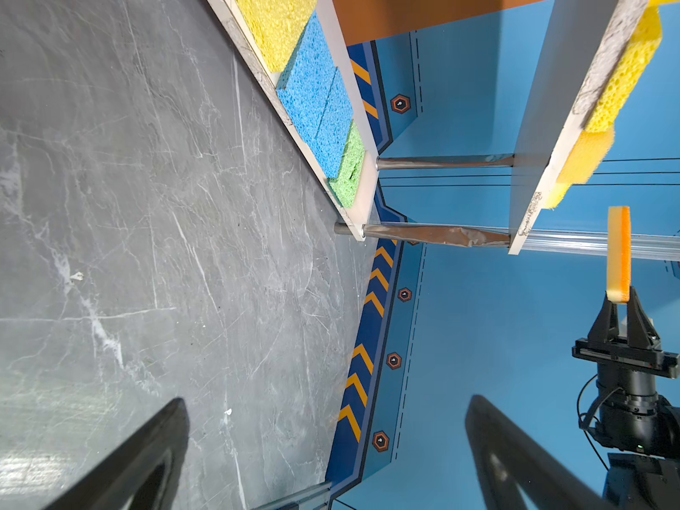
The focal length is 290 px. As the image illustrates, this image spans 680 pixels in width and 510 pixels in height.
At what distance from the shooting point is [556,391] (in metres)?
0.720

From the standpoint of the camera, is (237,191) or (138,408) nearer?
(138,408)

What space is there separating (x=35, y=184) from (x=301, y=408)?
1.689 feet

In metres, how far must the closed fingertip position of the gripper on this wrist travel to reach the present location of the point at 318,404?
0.599

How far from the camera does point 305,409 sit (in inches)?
22.85

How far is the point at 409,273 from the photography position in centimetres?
96.8

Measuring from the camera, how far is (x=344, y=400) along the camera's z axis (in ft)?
2.768

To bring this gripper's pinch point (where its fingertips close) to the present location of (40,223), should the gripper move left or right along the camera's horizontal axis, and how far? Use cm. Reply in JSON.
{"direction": "left", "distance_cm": 19.9}

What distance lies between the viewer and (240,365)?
1.271 ft

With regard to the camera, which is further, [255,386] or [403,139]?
[403,139]

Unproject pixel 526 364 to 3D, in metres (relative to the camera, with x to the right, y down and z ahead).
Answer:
(0.477, 0.264, 0.761)

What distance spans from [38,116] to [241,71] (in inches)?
8.48

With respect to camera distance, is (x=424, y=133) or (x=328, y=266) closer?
(x=328, y=266)

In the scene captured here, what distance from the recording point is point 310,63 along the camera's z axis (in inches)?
13.10

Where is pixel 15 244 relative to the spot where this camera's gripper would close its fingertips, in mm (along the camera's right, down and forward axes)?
(-205, -56, 80)

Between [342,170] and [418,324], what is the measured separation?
0.601 m

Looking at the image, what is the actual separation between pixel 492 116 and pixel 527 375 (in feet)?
1.955

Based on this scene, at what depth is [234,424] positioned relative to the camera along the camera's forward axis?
387 mm

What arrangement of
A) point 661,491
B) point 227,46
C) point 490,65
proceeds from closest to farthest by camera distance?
1. point 227,46
2. point 661,491
3. point 490,65

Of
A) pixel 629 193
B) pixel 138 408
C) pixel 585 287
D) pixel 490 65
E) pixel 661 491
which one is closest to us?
pixel 138 408

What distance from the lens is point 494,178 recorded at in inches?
29.48

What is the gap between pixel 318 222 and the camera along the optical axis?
55.5 centimetres

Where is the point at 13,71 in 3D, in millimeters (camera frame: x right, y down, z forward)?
(-203, -107, 166)

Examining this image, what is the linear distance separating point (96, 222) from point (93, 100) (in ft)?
0.281

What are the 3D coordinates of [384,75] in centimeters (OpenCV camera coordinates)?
(9.1, -35.1, 59.5)

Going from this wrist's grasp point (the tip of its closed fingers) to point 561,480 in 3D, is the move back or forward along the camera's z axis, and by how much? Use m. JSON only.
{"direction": "back", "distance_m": 0.031}

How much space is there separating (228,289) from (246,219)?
8.6 centimetres
